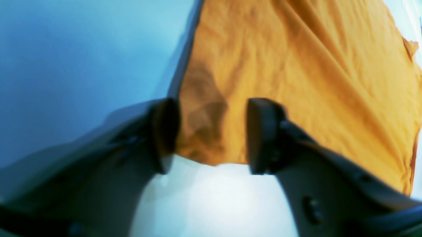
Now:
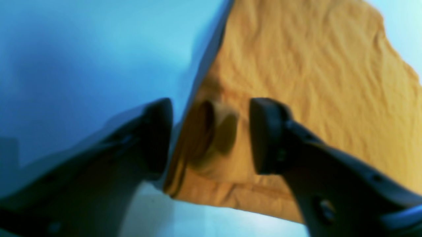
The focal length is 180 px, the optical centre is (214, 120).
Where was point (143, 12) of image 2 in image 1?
out of view
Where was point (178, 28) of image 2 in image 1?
out of view
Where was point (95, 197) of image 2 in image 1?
on the gripper
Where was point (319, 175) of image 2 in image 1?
on the gripper
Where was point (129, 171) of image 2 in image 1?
on the gripper
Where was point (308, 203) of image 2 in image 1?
on the gripper
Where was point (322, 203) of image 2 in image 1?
on the gripper
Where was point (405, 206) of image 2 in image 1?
on the gripper
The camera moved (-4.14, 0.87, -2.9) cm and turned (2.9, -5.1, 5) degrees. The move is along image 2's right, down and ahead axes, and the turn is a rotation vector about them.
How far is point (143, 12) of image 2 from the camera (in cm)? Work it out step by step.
Same point in image 1: out of view, so can't triangulate
Depth ≈ 11.2 cm
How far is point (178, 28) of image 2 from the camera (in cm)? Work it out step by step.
Same point in image 1: out of view, so can't triangulate
Depth ≈ 12.1 cm
